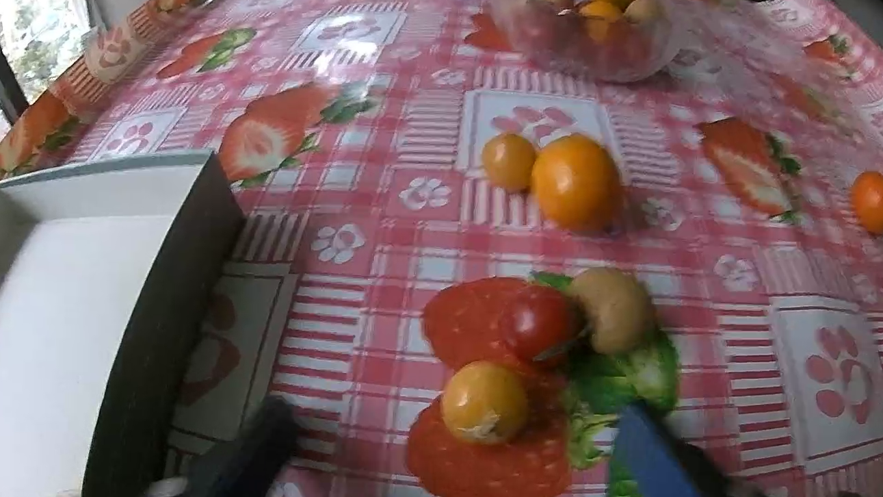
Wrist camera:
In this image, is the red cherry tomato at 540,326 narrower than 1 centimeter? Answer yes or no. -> No
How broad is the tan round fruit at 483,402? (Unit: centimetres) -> 2.2
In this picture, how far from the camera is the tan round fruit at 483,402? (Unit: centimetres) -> 9.9
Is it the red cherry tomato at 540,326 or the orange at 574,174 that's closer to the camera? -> red cherry tomato
